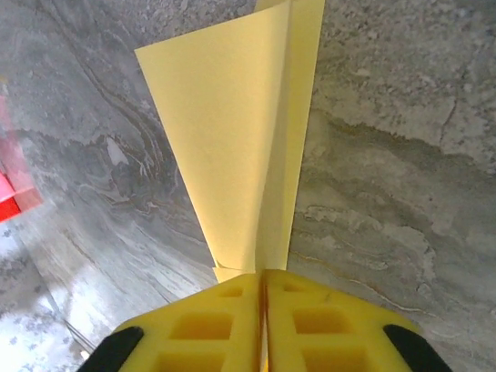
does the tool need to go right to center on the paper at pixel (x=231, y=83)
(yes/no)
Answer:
no
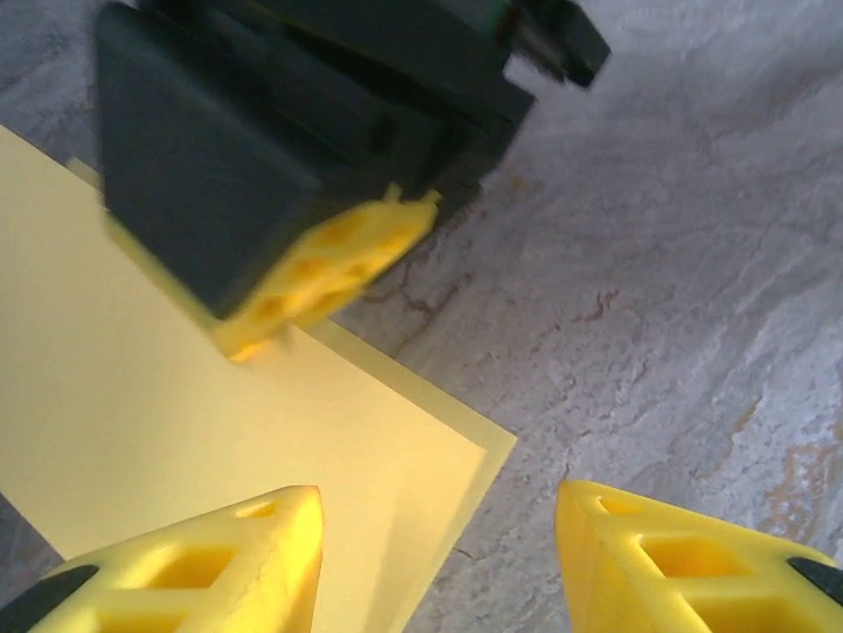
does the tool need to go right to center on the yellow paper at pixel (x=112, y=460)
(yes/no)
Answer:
no
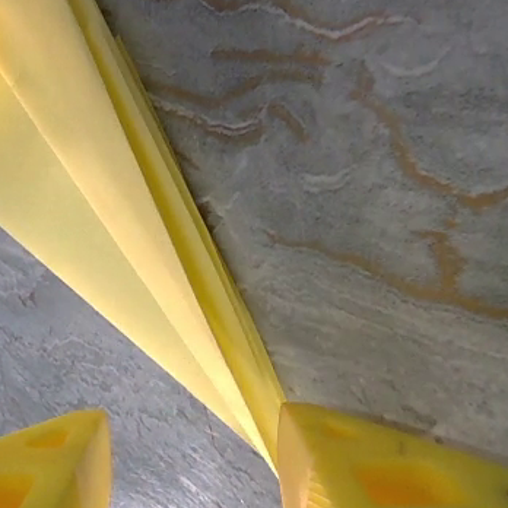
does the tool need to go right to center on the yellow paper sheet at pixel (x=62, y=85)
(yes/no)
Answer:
no
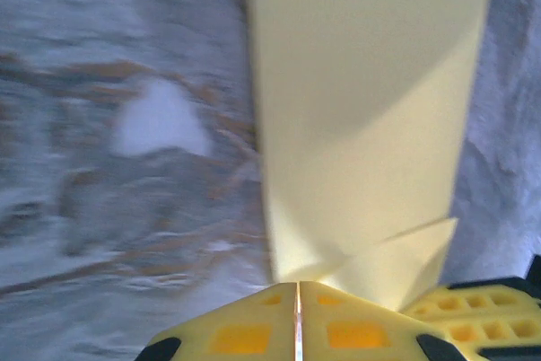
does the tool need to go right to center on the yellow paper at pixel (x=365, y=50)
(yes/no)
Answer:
yes
